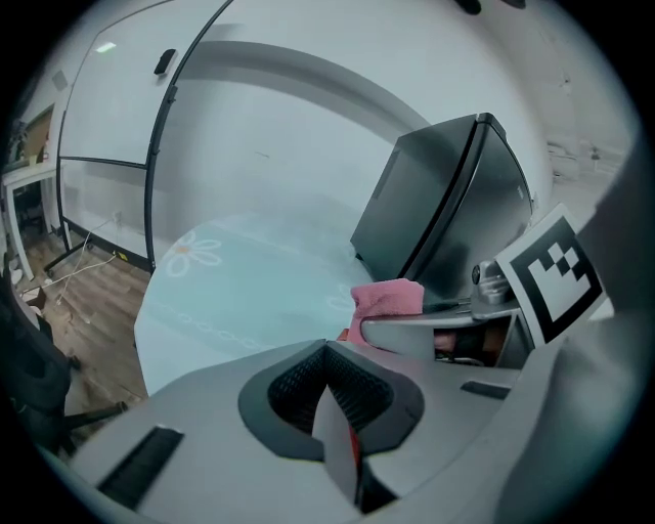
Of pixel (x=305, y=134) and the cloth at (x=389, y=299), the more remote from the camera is pixel (x=305, y=134).
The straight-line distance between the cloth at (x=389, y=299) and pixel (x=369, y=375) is 82 mm.
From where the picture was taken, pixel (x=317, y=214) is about 819 mm away.
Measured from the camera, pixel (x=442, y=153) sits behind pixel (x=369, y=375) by 197 mm.
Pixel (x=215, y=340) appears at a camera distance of 136 mm.
